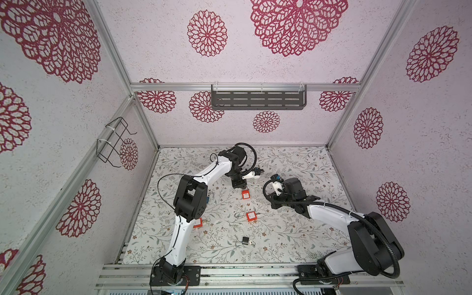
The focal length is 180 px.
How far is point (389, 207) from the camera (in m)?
0.815
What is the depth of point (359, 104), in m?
1.001
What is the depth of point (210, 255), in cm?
81.4
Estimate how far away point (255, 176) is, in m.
0.879
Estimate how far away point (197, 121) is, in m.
1.126
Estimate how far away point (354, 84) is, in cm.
95.7
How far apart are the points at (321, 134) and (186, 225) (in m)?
1.054
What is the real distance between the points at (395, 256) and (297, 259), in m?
0.423
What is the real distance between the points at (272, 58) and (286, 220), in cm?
78.2
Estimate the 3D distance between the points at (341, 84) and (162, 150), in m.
1.114
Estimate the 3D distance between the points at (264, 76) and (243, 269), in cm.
90.9
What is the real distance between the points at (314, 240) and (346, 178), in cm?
49.5
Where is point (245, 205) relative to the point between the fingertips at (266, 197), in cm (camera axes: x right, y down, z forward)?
-10.2, 5.5, 5.0
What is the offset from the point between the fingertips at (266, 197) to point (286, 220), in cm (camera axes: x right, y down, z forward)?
9.7, 11.8, -0.1
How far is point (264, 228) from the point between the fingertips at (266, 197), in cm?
15.3
